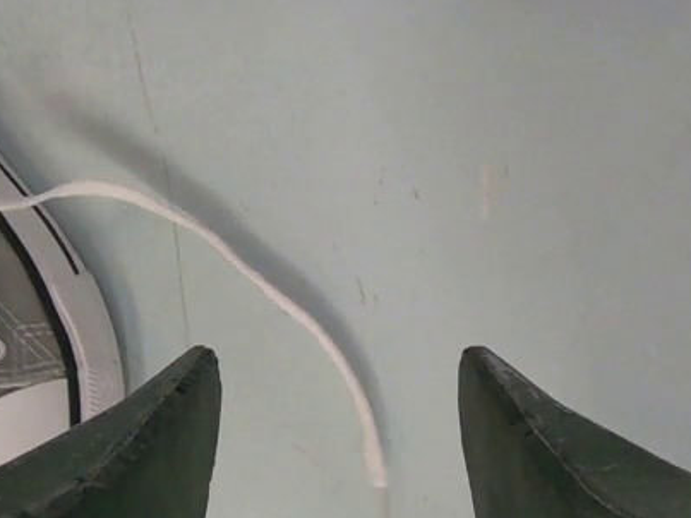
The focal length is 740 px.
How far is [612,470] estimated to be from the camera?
83 millimetres

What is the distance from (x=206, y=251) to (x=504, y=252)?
0.11 m

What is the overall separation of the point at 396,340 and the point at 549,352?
2.03 inches

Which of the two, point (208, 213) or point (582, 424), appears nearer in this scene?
point (582, 424)

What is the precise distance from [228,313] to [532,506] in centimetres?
19.3

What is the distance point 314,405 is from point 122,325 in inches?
3.16

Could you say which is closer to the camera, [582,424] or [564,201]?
[582,424]

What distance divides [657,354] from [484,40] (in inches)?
4.63

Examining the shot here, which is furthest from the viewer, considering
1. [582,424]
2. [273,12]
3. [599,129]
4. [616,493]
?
[273,12]

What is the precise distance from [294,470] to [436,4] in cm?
17.1

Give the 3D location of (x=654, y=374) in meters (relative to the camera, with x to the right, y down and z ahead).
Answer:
(0.101, 0.038, 0.241)

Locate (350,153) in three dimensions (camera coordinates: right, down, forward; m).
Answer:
(0.002, -0.037, 0.258)

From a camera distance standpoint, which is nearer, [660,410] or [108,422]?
[108,422]

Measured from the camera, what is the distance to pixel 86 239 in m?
0.28

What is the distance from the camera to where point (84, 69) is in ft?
0.91

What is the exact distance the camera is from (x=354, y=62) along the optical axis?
0.26 metres

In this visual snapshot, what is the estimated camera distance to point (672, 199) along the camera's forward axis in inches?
9.32

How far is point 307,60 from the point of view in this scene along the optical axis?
0.850 feet

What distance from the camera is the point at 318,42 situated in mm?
258

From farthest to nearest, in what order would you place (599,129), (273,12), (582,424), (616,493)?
(273,12) > (599,129) > (582,424) > (616,493)

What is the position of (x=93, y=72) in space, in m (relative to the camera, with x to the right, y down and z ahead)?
(-0.095, -0.070, 0.277)

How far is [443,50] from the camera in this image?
0.818 ft

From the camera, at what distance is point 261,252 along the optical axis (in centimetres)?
26.7
